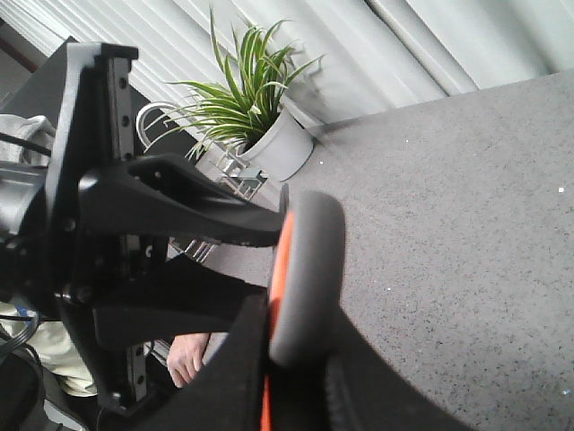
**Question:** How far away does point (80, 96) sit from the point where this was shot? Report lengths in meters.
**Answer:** It's about 0.175 meters away.

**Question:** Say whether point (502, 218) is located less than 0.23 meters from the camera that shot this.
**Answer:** no

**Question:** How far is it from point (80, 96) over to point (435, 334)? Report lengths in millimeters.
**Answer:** The distance is about 413 millimeters.

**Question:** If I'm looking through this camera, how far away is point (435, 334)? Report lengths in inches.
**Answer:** That's 18.3 inches.

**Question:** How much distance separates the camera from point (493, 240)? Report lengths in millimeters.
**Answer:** About 489 millimeters from the camera.

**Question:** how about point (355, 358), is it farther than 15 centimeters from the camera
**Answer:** no

